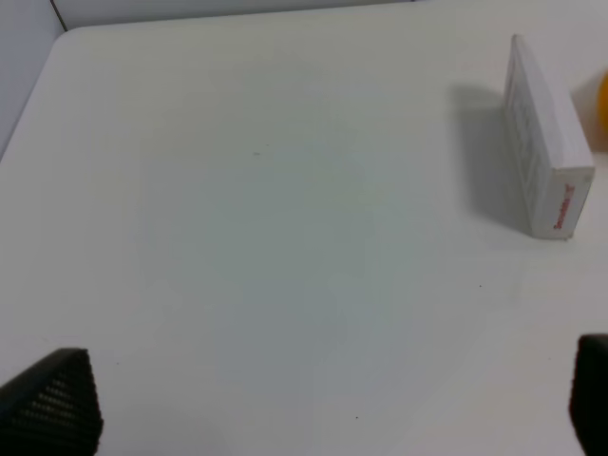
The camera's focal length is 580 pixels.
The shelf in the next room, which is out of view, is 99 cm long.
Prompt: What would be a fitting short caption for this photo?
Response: A mostly bare white tabletop

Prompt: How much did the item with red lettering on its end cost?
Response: Can't tell from the photo

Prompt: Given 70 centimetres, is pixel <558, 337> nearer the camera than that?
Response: yep

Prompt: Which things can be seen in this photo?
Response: White table, white box with red lettering, part of an orange object, dark gripper fingers

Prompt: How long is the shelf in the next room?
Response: 99 cm

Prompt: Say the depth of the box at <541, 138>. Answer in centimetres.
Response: 38.8 centimetres

